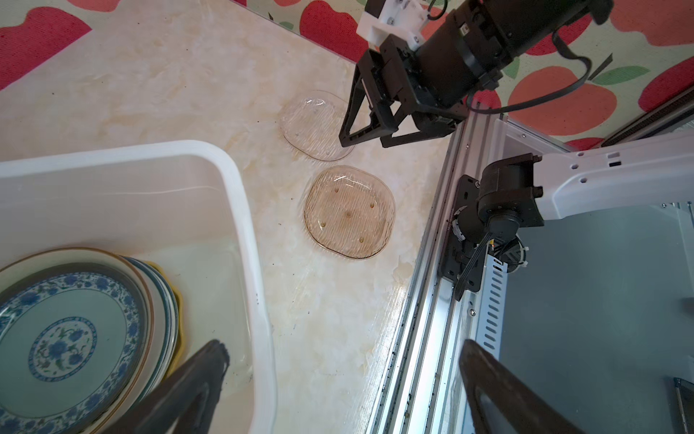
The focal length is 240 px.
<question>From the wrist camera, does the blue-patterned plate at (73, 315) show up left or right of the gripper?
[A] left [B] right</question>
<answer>A</answer>
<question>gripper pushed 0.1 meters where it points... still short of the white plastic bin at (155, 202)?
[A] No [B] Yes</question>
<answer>B</answer>
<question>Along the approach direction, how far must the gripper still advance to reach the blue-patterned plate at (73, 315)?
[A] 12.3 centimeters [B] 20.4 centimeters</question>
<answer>A</answer>
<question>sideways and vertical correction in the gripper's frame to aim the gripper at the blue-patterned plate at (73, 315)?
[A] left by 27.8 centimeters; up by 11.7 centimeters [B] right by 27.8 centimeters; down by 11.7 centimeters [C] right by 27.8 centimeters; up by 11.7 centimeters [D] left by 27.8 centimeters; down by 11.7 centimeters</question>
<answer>D</answer>
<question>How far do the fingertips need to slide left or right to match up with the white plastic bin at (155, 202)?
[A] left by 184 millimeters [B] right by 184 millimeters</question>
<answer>A</answer>
